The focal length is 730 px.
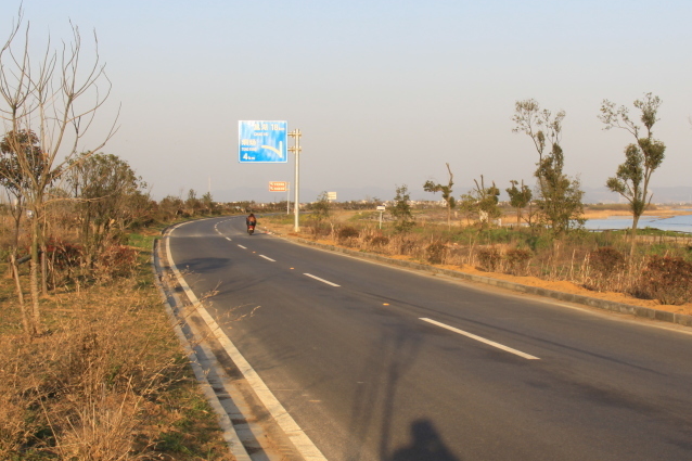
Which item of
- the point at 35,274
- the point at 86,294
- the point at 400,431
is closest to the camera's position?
the point at 400,431

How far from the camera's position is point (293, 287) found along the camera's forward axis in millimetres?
16664

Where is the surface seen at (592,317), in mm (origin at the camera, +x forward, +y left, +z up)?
(12436, -4322, -1520)

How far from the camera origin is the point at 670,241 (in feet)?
111

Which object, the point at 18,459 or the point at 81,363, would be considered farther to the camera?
the point at 81,363

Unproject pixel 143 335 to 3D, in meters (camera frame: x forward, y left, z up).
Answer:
(9.60, 2.60, -1.37)

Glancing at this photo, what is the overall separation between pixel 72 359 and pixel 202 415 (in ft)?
3.87

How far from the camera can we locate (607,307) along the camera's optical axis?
13.5m

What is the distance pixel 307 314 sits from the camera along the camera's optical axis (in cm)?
1274

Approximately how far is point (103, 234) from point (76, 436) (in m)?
14.2

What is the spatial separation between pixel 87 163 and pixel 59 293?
117 inches

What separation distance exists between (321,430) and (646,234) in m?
39.6

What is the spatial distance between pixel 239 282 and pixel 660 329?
10.1 meters

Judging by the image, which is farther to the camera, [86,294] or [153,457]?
[86,294]

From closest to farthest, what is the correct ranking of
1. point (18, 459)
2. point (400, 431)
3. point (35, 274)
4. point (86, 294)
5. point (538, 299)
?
point (18, 459), point (400, 431), point (35, 274), point (86, 294), point (538, 299)

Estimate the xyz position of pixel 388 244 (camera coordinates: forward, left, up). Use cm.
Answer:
(2938, -175, -59)

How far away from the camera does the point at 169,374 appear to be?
7.83 m

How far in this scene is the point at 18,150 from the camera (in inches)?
309

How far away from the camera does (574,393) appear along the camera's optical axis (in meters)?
7.02

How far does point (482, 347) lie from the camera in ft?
31.1

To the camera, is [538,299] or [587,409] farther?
[538,299]

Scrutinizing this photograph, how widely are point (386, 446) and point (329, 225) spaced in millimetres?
36464

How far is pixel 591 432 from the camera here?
18.9 feet
